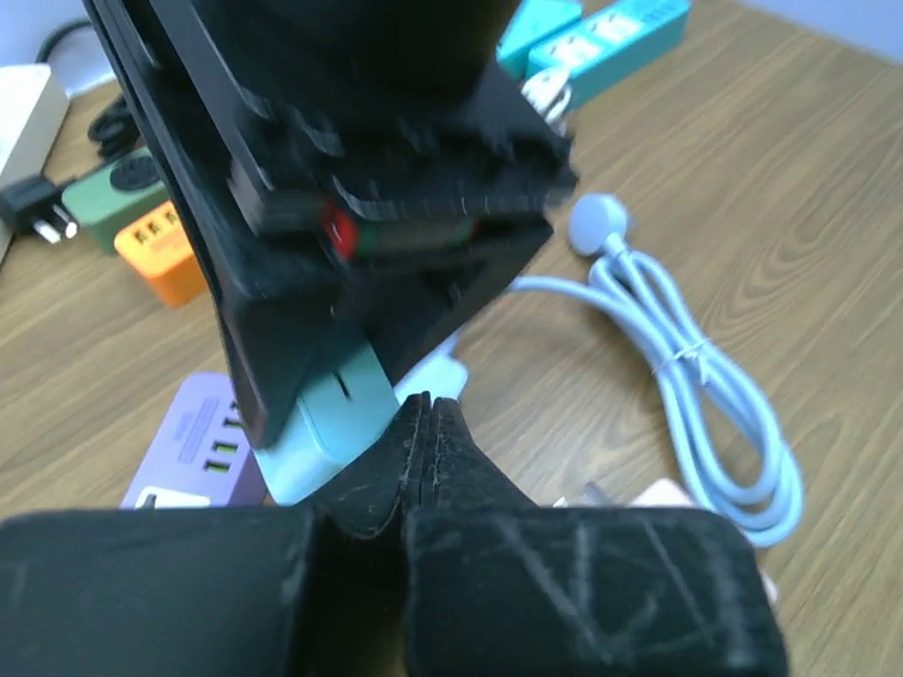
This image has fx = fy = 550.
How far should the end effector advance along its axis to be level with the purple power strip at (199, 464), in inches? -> about 1.4in
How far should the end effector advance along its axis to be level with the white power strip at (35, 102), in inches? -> about 12.6in
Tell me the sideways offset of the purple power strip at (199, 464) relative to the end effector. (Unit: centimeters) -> 11.2cm left
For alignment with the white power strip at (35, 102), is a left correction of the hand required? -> yes
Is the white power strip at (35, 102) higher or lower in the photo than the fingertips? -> higher
